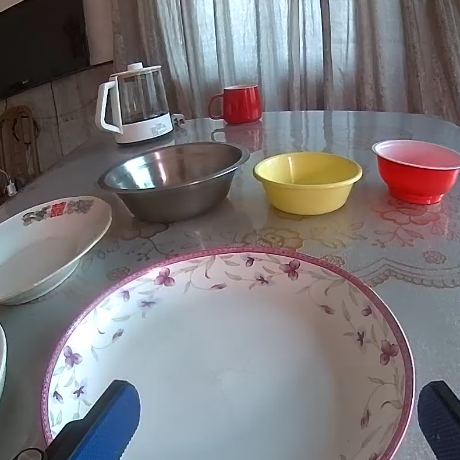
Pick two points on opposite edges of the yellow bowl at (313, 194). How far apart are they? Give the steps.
Actual size ≈ 8.9 cm
Edge pixels: (262, 183), (354, 183)
Apparent size = 354 - 262 = 92 px
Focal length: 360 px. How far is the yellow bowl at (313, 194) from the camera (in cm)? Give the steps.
Distance = focal length × actual size / apparent size = 360 × 8.9 / 92 = 34.8 cm
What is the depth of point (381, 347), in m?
0.193
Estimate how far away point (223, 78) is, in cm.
165.7
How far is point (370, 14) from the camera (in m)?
1.404
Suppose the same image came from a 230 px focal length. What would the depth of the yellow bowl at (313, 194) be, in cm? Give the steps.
Distance = focal length × actual size / apparent size = 230 × 8.9 / 92 = 22.2 cm
